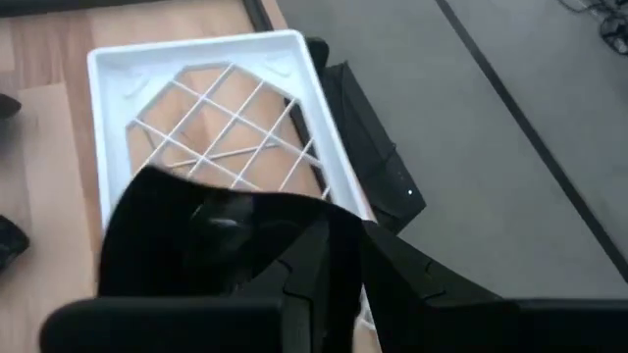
Question: Is the plate at pixel (212, 240) left or right of the gripper, and by how much, in centimeters? Format: JSON Count right as positive.
Answer: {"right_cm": -5.3}

Question: Is moving up or moving down in the wrist cam view what aims the gripper at the plate at pixel (212, 240)? Format: JSON
Answer: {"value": "down"}

Question: how far forward must the claw go to be level with the plate at pixel (212, 240)
Answer in centimeters. Format: JSON
Answer: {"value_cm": 1.8}

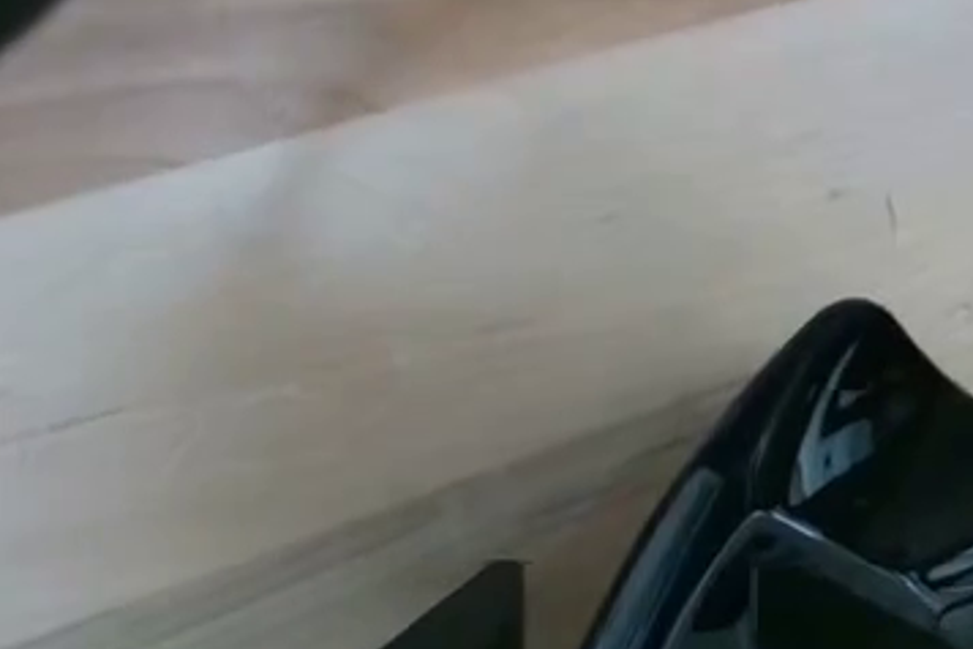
Question: Is the glossy black leaf-shaped mini plate at pixel (889, 503) left or right of the gripper, and by how much, in centimeters? Format: JSON Use signs: + is right.
Answer: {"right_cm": 2.6}

Question: Is moving up or moving down in the wrist cam view what aims the gripper at the glossy black leaf-shaped mini plate at pixel (889, 503)? Format: JSON
Answer: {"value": "up"}

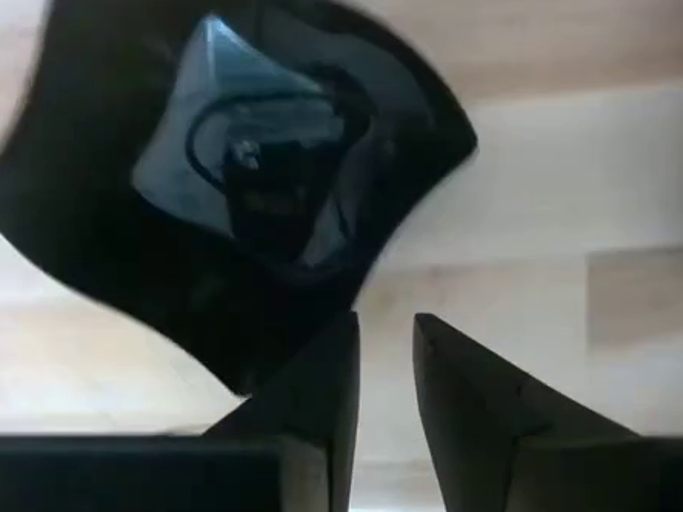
Question: Is the glossy black square mini plate at pixel (231, 168) left or right of the gripper, and by how much, in centimeters? Format: JSON Positive means right.
Answer: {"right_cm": -4.0}

Question: Is moving up or moving down in the wrist cam view what aims the gripper at the glossy black square mini plate at pixel (231, 168)? Format: JSON
Answer: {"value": "up"}

